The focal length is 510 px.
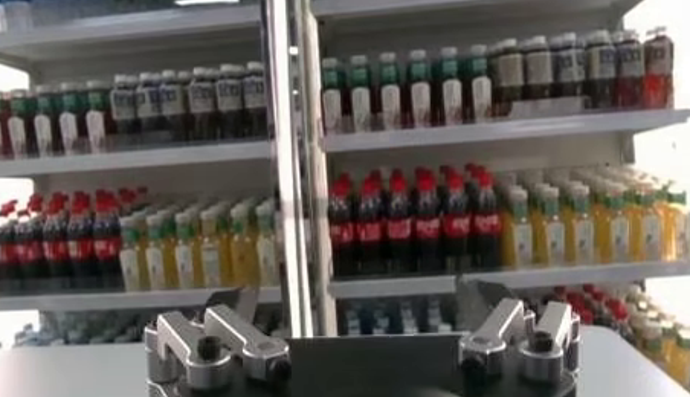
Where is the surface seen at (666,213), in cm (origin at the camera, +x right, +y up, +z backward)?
(74.3, -3.3, -116.3)

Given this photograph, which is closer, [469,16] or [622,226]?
[622,226]

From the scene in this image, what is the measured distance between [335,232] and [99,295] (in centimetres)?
62.1

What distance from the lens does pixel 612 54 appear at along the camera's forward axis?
3.869 ft

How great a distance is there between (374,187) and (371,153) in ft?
0.955

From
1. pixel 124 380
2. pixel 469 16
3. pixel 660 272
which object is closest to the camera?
pixel 124 380

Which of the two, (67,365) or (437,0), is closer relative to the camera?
(67,365)

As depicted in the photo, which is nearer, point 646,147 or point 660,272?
point 660,272

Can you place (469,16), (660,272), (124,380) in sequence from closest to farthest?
(124,380), (660,272), (469,16)

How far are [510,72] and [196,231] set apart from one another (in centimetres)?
87.6

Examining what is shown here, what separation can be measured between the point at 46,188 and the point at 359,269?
1.107 metres

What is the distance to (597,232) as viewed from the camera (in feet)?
3.904

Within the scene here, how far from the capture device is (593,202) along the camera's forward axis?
1213 millimetres

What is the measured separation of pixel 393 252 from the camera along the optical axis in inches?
48.87

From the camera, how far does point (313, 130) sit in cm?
123.9

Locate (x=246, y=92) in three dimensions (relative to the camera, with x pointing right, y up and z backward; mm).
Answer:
(-250, 270, -1278)

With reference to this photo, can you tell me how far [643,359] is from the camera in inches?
23.10

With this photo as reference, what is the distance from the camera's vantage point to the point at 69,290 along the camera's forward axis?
132.6cm

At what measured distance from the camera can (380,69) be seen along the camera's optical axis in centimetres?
124.6

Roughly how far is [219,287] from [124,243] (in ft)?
0.897

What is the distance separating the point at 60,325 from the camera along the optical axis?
147.7 cm

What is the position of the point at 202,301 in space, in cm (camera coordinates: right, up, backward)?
(-35.4, -25.4, -126.3)

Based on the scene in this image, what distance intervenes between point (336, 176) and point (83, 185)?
0.826 m
